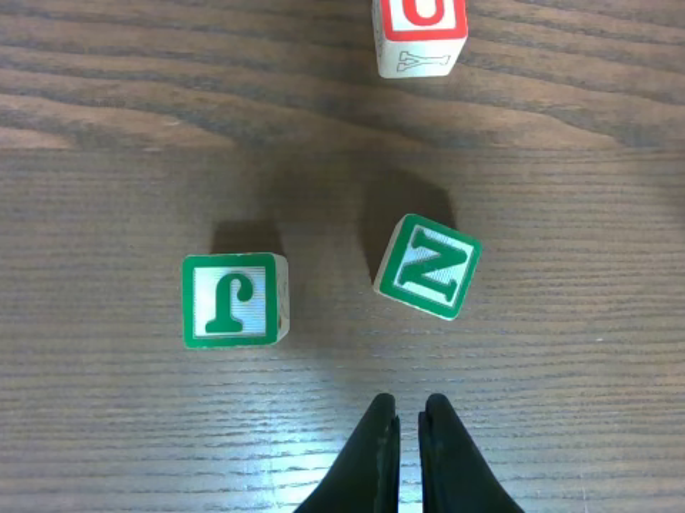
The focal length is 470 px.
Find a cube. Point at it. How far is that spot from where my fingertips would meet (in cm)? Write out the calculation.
Where the fingertips would meet: pixel (401, 421), depth ≈ 9.5 cm
Cube: pixel (236, 284), depth ≈ 14.9 cm
Forward = object depth − fingertip depth = 14.9 − 9.5 = 5.4 cm
Right of the fingertips ≈ -5.4 cm
Down from the fingertips ≈ -2.5 cm
Total distance = √(forward² + right² + down²) = √(5.4² + (-5.4)² + (-2.5)²) = 8.0 cm
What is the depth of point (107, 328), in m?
0.173
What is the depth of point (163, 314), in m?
0.175
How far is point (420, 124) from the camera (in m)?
0.190
